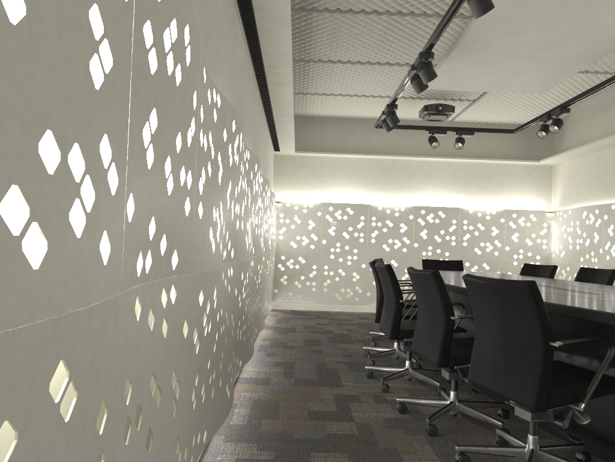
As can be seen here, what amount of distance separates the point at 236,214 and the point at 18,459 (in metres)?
2.04

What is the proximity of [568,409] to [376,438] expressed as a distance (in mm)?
814

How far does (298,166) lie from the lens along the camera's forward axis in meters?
7.03

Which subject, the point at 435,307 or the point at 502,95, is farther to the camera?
the point at 502,95

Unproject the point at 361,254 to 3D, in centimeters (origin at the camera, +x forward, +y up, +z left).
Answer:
(688, -30, -69)

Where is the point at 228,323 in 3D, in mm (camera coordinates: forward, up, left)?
(2392, -414, 355)

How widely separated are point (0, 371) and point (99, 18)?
0.52 m

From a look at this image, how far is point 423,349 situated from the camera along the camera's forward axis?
265cm

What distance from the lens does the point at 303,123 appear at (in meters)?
7.04

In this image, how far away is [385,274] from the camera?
3.21 m

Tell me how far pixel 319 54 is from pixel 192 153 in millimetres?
3417

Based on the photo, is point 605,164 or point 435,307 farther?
point 605,164

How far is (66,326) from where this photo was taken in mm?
636

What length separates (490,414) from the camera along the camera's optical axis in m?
2.79

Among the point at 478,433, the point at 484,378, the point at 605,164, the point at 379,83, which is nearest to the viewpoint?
the point at 484,378

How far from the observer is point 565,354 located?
2449 millimetres

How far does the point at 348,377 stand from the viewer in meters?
3.47

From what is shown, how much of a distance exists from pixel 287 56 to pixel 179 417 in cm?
251

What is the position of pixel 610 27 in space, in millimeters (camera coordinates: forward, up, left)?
(3049, 1160, -1735)

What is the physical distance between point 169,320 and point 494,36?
110 inches

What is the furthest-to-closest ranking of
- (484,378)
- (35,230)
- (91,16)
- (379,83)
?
(379,83) → (484,378) → (91,16) → (35,230)

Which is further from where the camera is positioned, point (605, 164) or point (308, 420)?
point (605, 164)

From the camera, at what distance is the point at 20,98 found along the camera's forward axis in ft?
1.77
